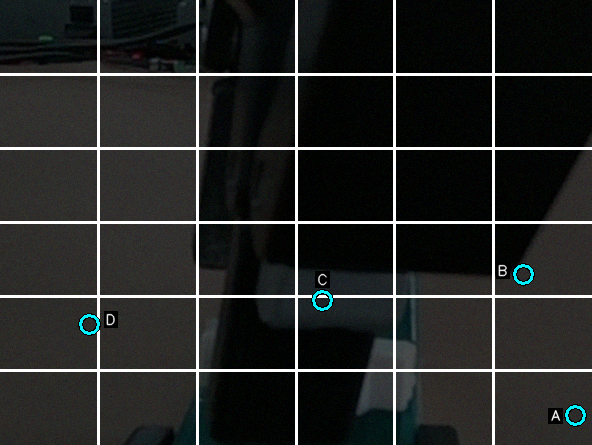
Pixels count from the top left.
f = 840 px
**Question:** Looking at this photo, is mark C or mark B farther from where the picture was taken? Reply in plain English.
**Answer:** Mark B is further away.

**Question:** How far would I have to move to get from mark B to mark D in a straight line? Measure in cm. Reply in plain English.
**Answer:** Approximately 15.0 cm.

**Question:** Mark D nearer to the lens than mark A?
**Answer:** no

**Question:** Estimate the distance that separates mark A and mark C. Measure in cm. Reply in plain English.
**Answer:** roughly 12.5 cm

